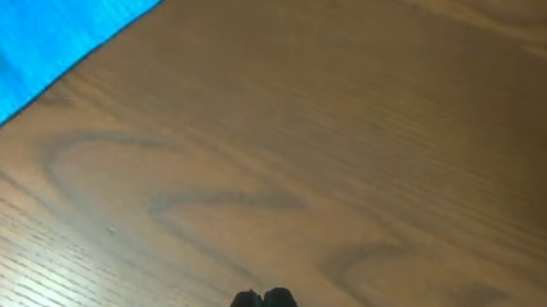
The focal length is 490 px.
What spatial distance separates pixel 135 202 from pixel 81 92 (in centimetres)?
10.0

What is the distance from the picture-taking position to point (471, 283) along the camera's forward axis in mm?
349

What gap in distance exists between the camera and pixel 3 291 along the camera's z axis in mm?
352

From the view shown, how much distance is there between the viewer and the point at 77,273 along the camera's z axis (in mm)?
354

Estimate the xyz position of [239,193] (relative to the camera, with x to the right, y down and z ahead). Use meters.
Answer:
(-0.026, 0.030, 0.363)

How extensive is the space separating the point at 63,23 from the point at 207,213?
0.639 ft

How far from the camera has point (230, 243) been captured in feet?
1.170

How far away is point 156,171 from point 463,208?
22.9 centimetres

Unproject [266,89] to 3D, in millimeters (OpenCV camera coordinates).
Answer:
(-6, -50, 377)

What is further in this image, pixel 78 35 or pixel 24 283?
pixel 78 35

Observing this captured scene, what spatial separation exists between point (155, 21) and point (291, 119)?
13.6 cm

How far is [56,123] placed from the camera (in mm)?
374

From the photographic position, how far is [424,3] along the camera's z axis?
1.274 ft

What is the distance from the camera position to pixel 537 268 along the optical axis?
0.351m

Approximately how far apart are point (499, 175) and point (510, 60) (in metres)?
0.091

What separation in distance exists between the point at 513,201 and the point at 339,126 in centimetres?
13.7

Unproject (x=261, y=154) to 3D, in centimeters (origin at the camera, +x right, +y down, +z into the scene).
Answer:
(-0.9, 0.1, 36.8)

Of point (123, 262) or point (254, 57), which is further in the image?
point (254, 57)

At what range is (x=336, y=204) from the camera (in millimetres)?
361

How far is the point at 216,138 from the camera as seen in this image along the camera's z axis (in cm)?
37.1
